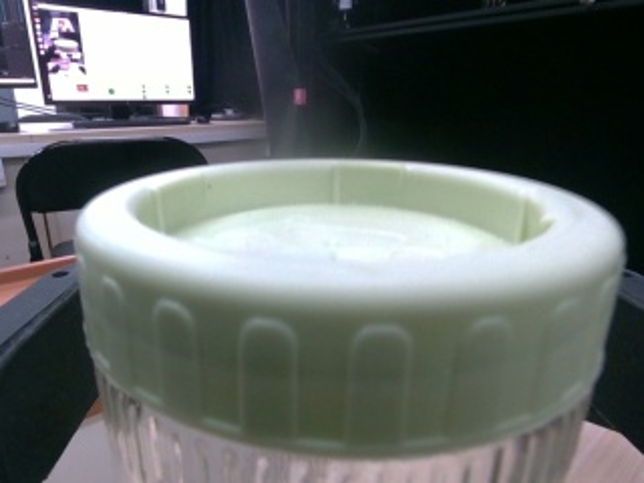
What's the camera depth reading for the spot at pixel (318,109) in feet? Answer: around 5.3 ft
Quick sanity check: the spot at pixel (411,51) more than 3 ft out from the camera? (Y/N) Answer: Y
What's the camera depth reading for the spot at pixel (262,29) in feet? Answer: around 4.7 ft
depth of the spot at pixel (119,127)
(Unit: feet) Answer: around 5.1 ft
